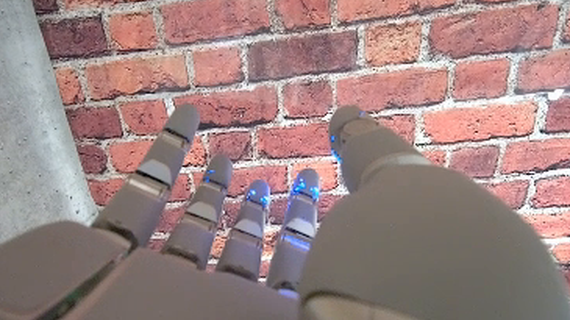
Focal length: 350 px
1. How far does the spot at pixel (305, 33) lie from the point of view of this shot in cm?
58.4 cm
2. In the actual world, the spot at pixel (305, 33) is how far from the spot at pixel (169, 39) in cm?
22.8 cm
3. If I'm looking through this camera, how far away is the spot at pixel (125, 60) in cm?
60.6 cm
